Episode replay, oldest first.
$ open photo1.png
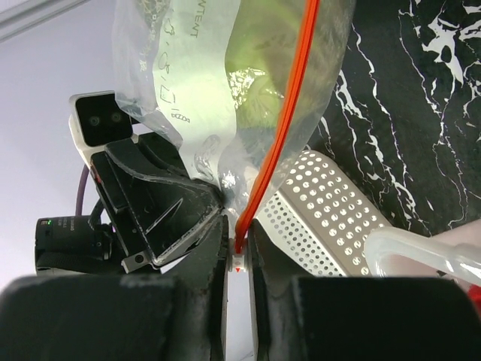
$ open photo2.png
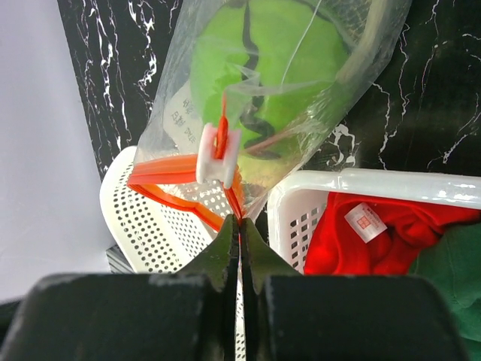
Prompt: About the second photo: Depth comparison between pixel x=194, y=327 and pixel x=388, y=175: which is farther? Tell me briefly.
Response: Probably pixel x=388, y=175.

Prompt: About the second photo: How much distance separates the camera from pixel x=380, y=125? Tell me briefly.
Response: 26.4 cm from the camera.

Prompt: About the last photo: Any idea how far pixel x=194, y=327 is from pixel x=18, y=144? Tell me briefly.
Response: Straight line: 69.7 cm.

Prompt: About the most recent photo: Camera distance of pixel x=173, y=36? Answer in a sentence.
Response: Its depth is about 37.3 cm.

